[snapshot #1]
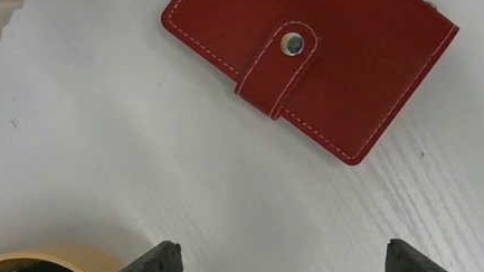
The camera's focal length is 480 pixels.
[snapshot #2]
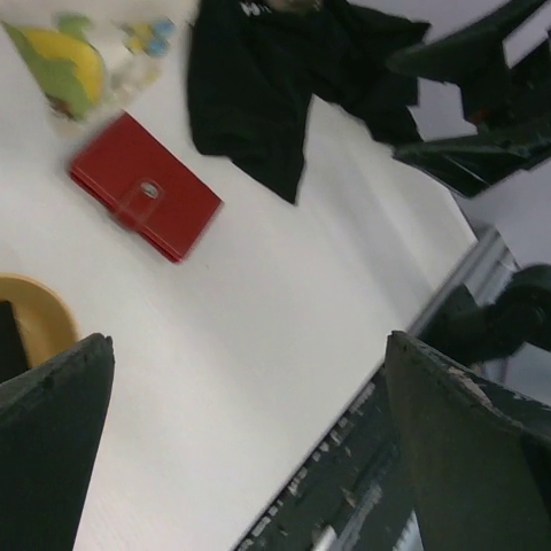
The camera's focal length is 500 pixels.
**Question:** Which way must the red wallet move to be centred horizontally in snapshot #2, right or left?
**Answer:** right

